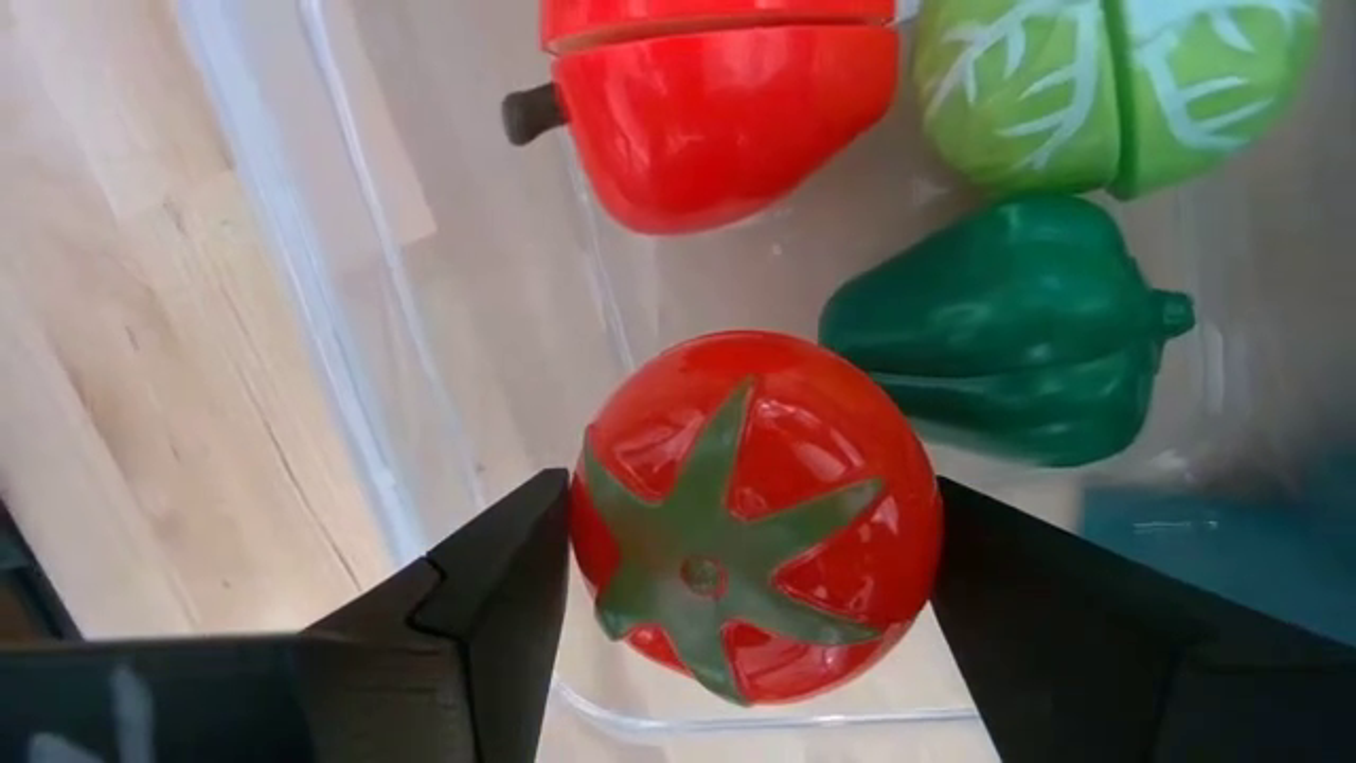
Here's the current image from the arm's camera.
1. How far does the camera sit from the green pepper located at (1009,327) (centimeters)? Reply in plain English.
The green pepper located at (1009,327) is at a depth of 10.5 cm.
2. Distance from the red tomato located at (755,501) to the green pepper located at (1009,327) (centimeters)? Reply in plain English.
A string stretched from the green pepper located at (1009,327) to the red tomato located at (755,501) would measure 5.2 cm.
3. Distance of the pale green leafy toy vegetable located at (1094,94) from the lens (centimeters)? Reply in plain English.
From where the picture was taken, the pale green leafy toy vegetable located at (1094,94) is about 9.5 cm away.
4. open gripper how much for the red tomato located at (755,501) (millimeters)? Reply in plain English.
A grasp on the red tomato located at (755,501) requires a jaw opening of about 49 mm.
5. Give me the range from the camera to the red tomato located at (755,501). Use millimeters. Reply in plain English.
From the viewpoint of this photo, the red tomato located at (755,501) is 83 mm away.
